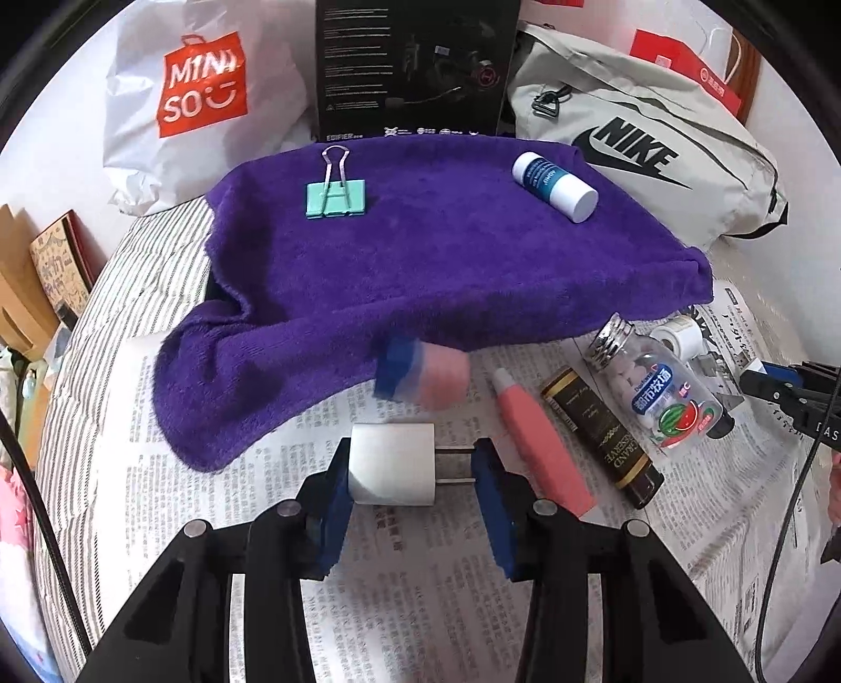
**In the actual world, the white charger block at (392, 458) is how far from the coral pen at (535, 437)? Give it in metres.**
0.062 metres

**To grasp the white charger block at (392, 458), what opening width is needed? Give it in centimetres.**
Close to 2.8 centimetres.

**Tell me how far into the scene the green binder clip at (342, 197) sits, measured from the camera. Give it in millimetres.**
Roughly 204 millimetres from the viewpoint.

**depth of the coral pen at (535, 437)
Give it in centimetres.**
About 12.5 centimetres from the camera.

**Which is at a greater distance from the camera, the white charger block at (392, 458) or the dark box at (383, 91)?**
The more distant is the dark box.

